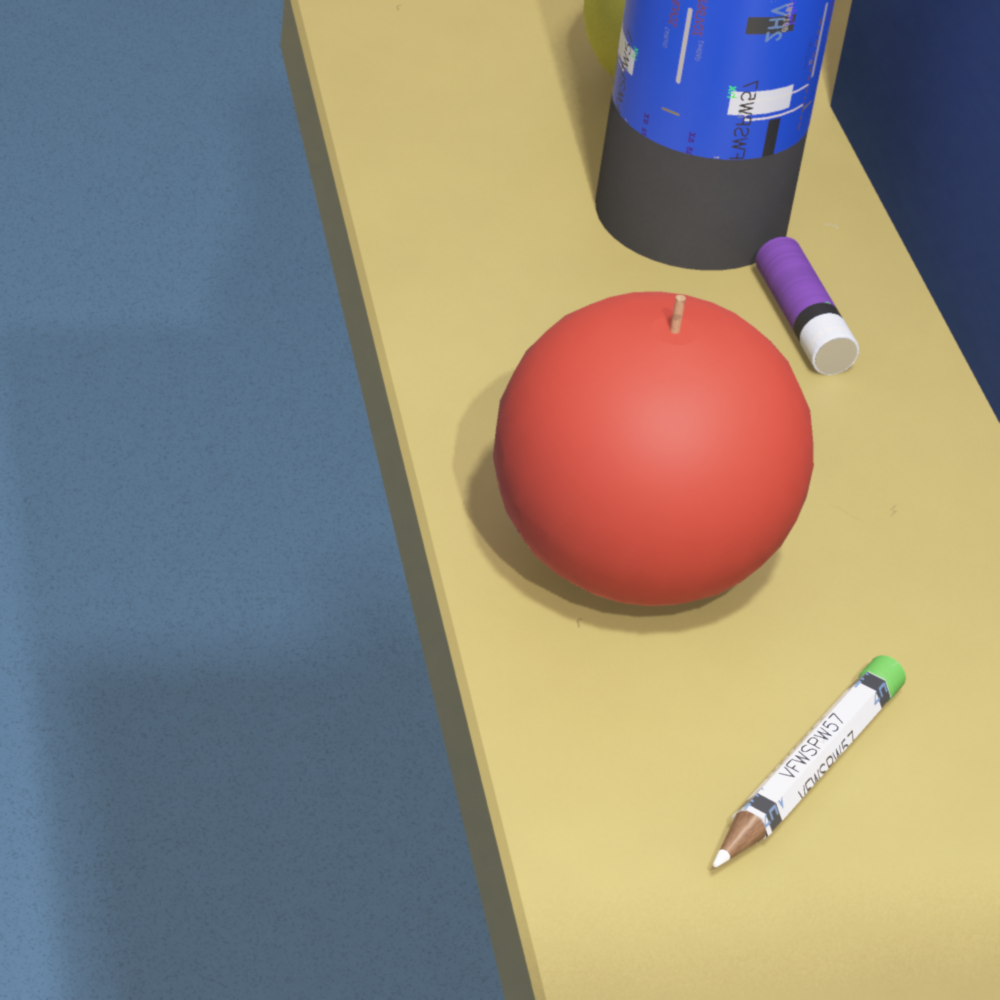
- Which is at a greater distance from the camera, the pencil @ (812,756) or pixel (571,18)?
- pixel (571,18)
- Hey, which is nearer the camera, pixel (632,45) or pixel (307,441)?
- pixel (632,45)
- Can you tell how far pixel (488,111) is from the camera? Roughly is fine. Say it as you would aloud.
- ninety-nine centimetres
- distance camera the battery @ (807,306)
Roughly is fine. Say it as you would aloud.
- ninety centimetres
